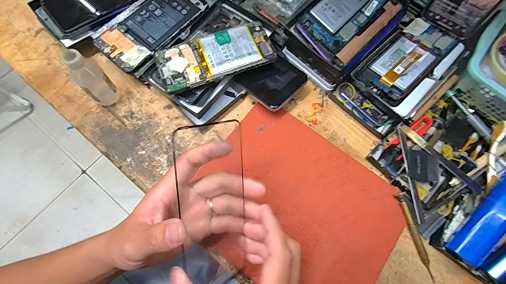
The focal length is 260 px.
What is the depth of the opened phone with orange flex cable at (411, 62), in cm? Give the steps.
Edges: (370, 92), (438, 29)
Actual span ~ 13.6 cm
Span in the image = sqrt((438 - 370)**2 + (92 - 29)**2) = 93 px
Depth = focal length * actual span / span in the image = 260 * 13.6 / 93 = 38.0 cm
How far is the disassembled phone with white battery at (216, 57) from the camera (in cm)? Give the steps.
Edges: (159, 77), (270, 40)
Actual span ~ 15.8 cm
Span in the image = sqrt((270 - 159)**2 + (77 - 40)**2) = 117 px
Depth = focal length * actual span / span in the image = 260 * 15.8 / 117 = 35.1 cm
